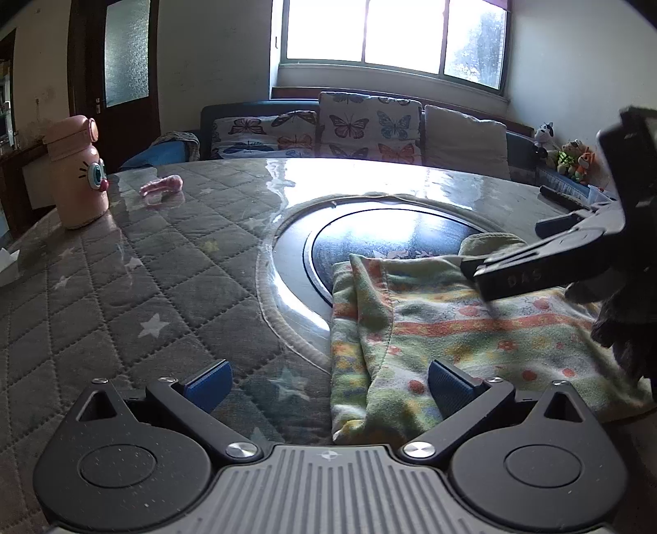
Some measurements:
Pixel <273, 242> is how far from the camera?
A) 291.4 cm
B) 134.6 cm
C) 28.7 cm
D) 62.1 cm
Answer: C)
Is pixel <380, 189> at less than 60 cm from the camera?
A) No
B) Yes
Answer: B)
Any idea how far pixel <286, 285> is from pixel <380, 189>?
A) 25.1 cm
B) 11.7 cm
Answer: A)
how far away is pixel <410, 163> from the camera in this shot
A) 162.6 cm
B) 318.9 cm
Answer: A)
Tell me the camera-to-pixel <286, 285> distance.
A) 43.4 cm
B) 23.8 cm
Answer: B)
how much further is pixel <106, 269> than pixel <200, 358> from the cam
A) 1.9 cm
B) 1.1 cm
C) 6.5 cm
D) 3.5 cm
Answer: C)
